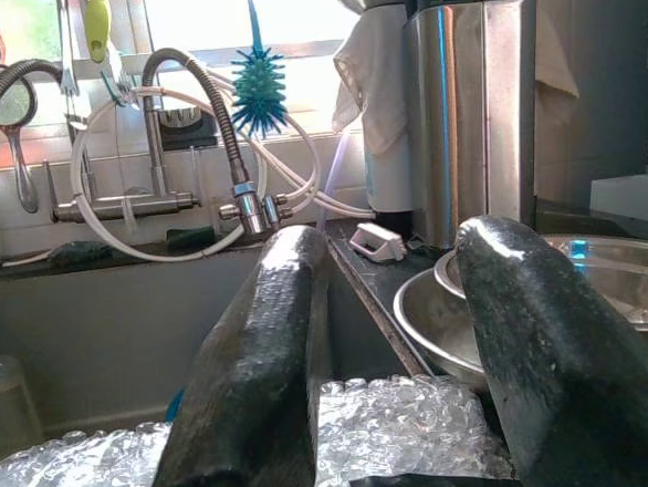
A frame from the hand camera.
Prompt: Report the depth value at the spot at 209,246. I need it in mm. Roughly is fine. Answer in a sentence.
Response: The depth is 586 millimetres.

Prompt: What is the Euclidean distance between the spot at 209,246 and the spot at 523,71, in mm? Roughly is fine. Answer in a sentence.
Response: It's about 416 millimetres.

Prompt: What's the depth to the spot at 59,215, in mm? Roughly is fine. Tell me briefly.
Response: 556 millimetres.

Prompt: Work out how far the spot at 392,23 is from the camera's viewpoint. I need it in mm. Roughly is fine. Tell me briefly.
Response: 468 millimetres or so.

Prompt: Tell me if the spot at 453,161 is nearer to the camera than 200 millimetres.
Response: No

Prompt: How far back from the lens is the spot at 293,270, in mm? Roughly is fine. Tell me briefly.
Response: Roughly 73 millimetres from the viewpoint.

